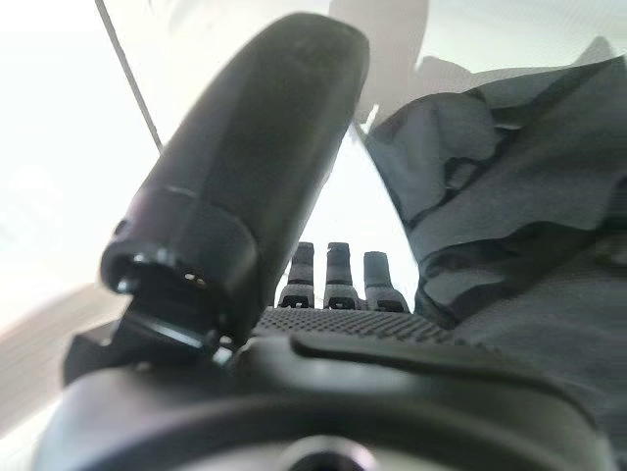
Need to know if point (418, 269) is further from the camera than point (194, 399).
(A) No
(B) Yes
Answer:
B
Which one is closer to the lens, point (574, 245) or point (174, 346), in this image?
(A) point (574, 245)
(B) point (174, 346)
Answer:
B
So how far away from us is point (526, 283) in this picture?
(A) 20.1 centimeters
(B) 34.2 centimeters
Answer:
A
depth check: point (440, 306) vs point (489, 310), which is farther
(A) point (489, 310)
(B) point (440, 306)
Answer:
B
